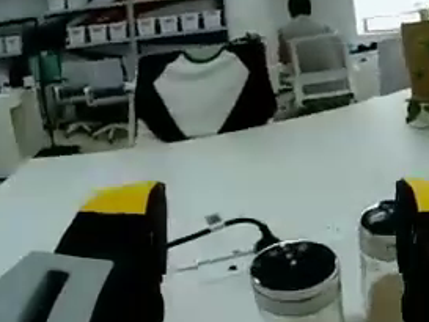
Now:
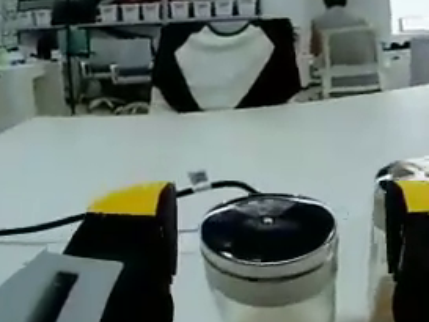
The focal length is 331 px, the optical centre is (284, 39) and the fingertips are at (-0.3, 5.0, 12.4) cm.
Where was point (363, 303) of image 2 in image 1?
[360, 302]
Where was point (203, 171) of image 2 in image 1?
[216, 214]
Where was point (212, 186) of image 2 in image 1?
[226, 224]
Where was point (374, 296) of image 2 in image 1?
[369, 294]
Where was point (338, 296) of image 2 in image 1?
[344, 300]
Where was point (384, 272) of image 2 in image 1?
[390, 271]
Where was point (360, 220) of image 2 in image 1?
[350, 235]
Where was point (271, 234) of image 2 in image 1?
[301, 273]
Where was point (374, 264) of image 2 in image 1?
[365, 271]
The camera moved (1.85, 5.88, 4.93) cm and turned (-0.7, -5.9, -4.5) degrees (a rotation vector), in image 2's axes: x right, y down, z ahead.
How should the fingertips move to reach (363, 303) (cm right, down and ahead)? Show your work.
In image 1: (360, 302)
Lens distortion: too large to triangulate
Depth ≈ 17.4 cm
Right of the camera ≈ 5.7 cm
Down from the camera ≈ 18.8 cm
From the fingertips = (right, down, depth) - fingertips = (5.7, 18.8, 17.4) - (-0.3, 5.0, 12.4) = (6.0, 13.8, 5.0) cm
Is that point where the fingertips would close? no
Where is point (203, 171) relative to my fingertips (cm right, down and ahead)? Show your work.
In image 1: (216, 214)
Lens distortion: too large to triangulate
Depth ≈ 27.5 cm
Right of the camera ≈ -7.3 cm
Down from the camera ≈ 12.0 cm
From the fingertips = (right, down, depth) - fingertips = (-7.3, 12.0, 27.5) - (-0.3, 5.0, 12.4) = (-7.0, 7.0, 15.1) cm
Is that point where the fingertips would close? no
